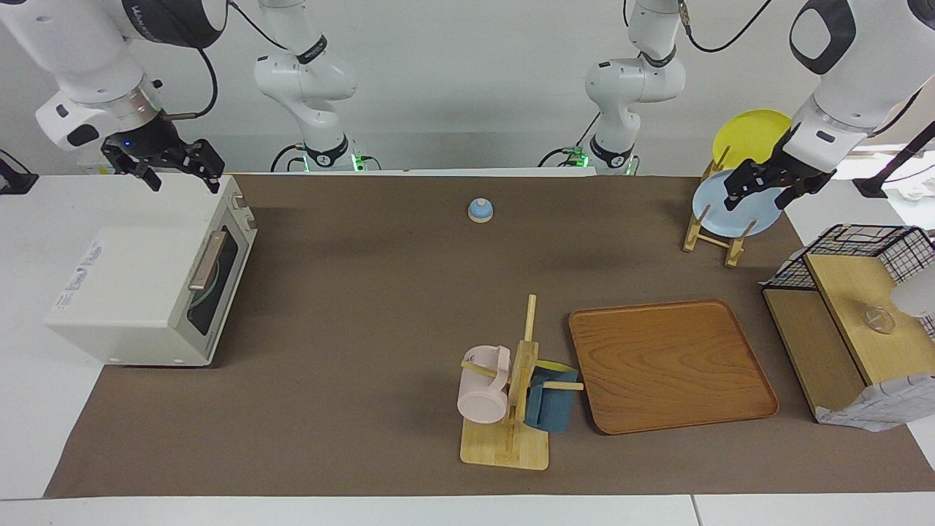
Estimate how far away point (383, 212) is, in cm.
116.9
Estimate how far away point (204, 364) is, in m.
0.872
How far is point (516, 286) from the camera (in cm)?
104.3
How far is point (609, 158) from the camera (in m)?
1.300
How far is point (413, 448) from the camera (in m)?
0.829
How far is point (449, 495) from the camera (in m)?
0.781
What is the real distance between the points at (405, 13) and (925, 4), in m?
1.342
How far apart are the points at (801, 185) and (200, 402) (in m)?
1.123
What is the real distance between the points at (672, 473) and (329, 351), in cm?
69.9
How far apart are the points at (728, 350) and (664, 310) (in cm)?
14.7
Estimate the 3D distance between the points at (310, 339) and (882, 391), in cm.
104.2
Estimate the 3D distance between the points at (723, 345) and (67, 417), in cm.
131.0
